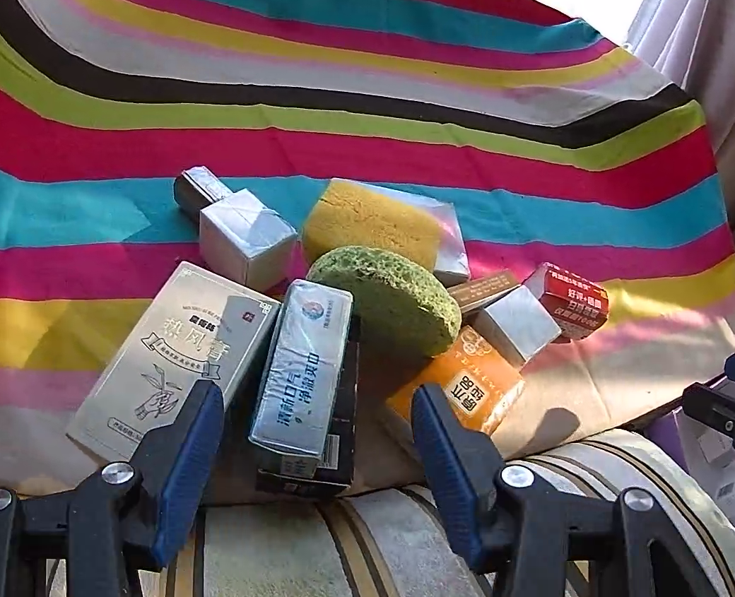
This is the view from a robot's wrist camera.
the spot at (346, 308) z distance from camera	17 cm
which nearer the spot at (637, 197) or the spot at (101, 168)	The spot at (101, 168)
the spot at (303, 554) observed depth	14 cm
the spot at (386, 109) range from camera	42 cm
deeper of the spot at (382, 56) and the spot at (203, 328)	The spot at (382, 56)
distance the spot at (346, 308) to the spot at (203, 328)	6 cm
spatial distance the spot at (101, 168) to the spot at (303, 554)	28 cm
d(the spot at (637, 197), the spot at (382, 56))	38 cm
